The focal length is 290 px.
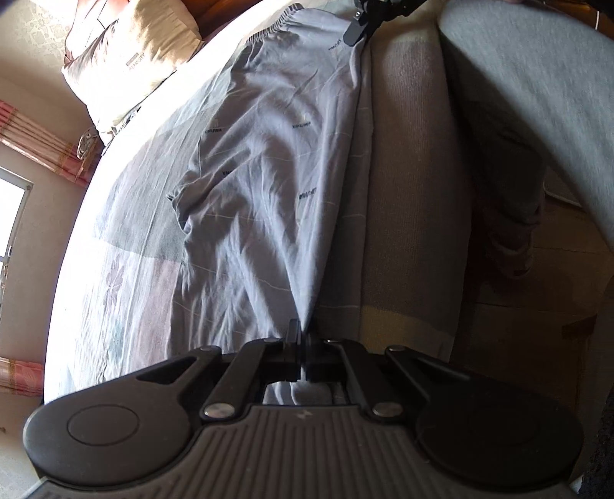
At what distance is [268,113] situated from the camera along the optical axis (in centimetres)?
25.8

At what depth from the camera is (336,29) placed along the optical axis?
8.88 inches

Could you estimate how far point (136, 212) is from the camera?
16.42 inches

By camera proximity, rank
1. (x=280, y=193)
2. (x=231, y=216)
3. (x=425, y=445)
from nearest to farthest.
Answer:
(x=425, y=445)
(x=280, y=193)
(x=231, y=216)

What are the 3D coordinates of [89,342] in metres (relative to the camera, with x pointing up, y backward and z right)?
(-0.162, -0.424, -0.418)

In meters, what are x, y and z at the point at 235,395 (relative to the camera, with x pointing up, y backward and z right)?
(-0.035, -0.066, -0.017)

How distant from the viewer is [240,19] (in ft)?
1.693

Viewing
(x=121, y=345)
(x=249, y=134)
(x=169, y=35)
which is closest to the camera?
(x=249, y=134)

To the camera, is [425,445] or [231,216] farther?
[231,216]

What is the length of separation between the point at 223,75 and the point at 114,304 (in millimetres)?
413

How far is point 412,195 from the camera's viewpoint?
6.11 inches

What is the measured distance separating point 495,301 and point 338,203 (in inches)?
23.77

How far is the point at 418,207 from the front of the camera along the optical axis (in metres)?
0.154

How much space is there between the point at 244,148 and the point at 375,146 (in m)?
0.136

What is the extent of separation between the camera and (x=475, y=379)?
64 millimetres

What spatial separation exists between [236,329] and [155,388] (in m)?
0.129

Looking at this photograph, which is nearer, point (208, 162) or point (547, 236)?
point (208, 162)

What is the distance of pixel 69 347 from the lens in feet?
1.771

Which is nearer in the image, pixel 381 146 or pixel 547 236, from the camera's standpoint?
pixel 381 146

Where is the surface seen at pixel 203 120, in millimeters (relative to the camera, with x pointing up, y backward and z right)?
(203, -365, -147)

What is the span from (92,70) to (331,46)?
0.974 metres

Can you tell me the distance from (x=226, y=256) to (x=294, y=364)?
0.138m

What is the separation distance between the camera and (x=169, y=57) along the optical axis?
2.005 ft
